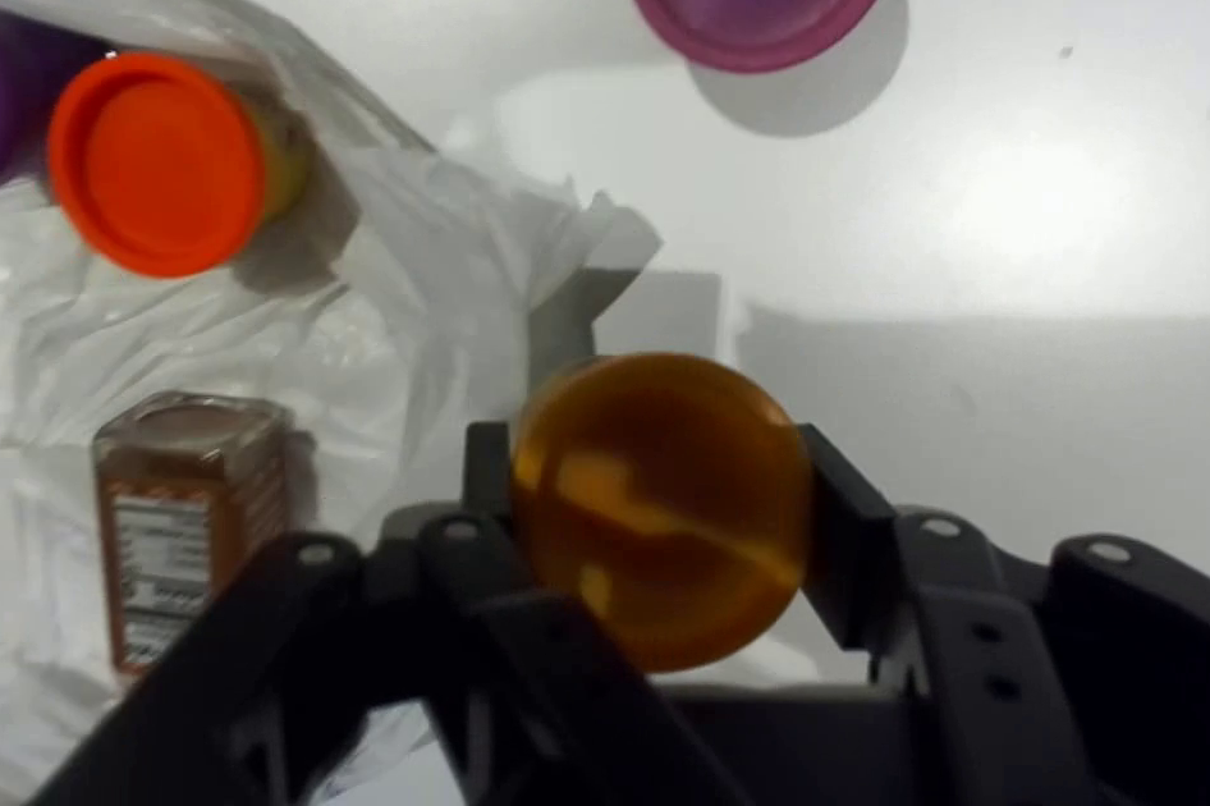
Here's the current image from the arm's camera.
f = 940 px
Assuming x increases rightward, does the brown jar have a smaller x-coordinate than the image's centre pixel?
Answer: yes
If the photo were rotated 90 degrees clockwise, which would be further right: the red-orange lid or the brown jar?
Answer: the red-orange lid
Ranking the objects by how close they appear to the image's bottom edge, closest first, does the red-orange lid rank above the brown jar?
Answer: no
